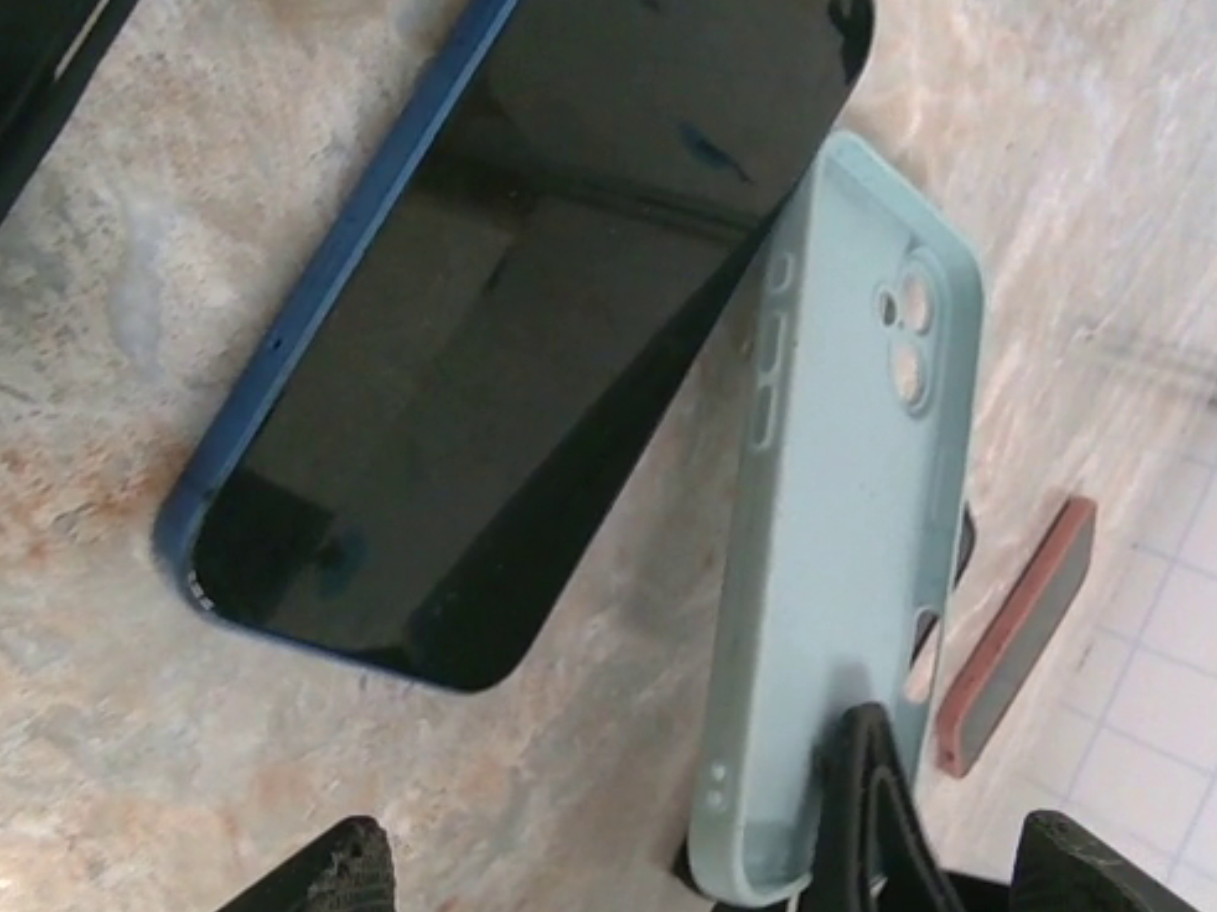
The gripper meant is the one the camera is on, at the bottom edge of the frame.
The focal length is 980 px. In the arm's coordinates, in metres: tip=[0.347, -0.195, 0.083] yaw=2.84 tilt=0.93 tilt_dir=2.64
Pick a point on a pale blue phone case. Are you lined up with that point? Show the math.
Pale blue phone case: at (853, 506)
Where the gripper would land if lowered vertically: (291, 599)
Gap right in the picture ≈ 0.108 m
Gap up in the picture ≈ -0.033 m, after correcting for the viewing angle (in raw pixels, the point is above the landing spot)
Picture right, in the arm's axes = (cos(yaw), sin(yaw)) = (cos(2.84), sin(2.84)) = (-0.955, 0.297)
Picture up, in the arm's axes = (-sin(yaw), cos(yaw)) = (-0.297, -0.955)
Move = gap right · picture right + gap up · picture up = 0.108 · (-0.955, 0.297) + (-0.033) · (-0.297, -0.955) = (-0.093, 0.064) m
New position = tip + move = (0.347, -0.195) + (-0.093, 0.064) = (0.254, -0.131) m
Length of the move = √((-0.093)² + 0.064²) = 0.113 m
Lined up (within 0.02 m)? 0.113 ≥ 0.02, so no
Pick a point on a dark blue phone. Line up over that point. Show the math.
Dark blue phone: at (519, 283)
Where the gripper would land if lowered vertically: (291, 599)
Gap right in the picture ≈ 0.045 m
Gap up in the picture ≈ 0.030 m
Picture right, in the arm's axes = (cos(yaw), sin(yaw)) = (cos(2.84), sin(2.84)) = (-0.955, 0.297)
Picture up, in the arm's axes = (-sin(yaw), cos(yaw)) = (-0.297, -0.955)
Move = gap right · picture right + gap up · picture up = 0.045 · (-0.955, 0.297) + 0.030 · (-0.297, -0.955) = (-0.052, -0.015) m
New position = tip + move = (0.347, -0.195) + (-0.052, -0.015) = (0.295, -0.210) m
Length of the move = √((-0.052)² + (-0.015)²) = 0.054 m
Lined up before moving (within 0.02 m)? 0.054 ≥ 0.02, so no
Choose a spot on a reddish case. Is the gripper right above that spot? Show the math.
Reddish case: at (1014, 643)
Where the gripper would land if lowered vertically: (291, 599)
Gap right in the picture ≈ 0.320 m
Gap up in the picture ≈ -0.237 m
Picture right, in the arm's axes = (cos(yaw), sin(yaw)) = (cos(2.84), sin(2.84)) = (-0.955, 0.297)
Picture up, in the arm's axes = (-sin(yaw), cos(yaw)) = (-0.297, -0.955)
Move = gap right · picture right + gap up · picture up = 0.320 · (-0.955, 0.297) + (-0.237) · (-0.297, -0.955) = (-0.235, 0.321) m
New position = tip + move = (0.347, -0.195) + (-0.235, 0.321) = (0.112, 0.126) m
Length of the move = √((-0.235)² + 0.321²) = 0.398 m
Lined up (within 0.02 m)? 0.398 ≥ 0.02, so no
